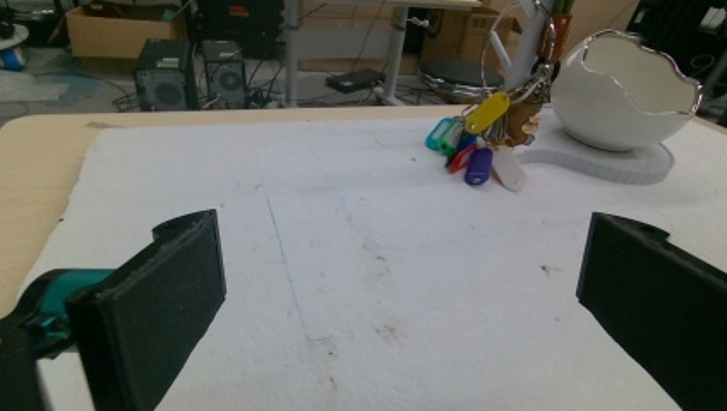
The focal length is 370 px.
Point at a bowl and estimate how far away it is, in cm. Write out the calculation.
Location: (624, 98)
Edges: (569, 52), (667, 138)
Span in pixels = sqrt((667 - 569)^2 + (138 - 52)^2) = 130 px
Actual span ≈ 12.9 cm
Depth = focal length * actual span / span in pixels = 370 * 12.9 / 130 = 36.7 cm
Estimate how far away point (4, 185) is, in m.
0.289
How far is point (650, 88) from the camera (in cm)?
41.4
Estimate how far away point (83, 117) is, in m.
0.391
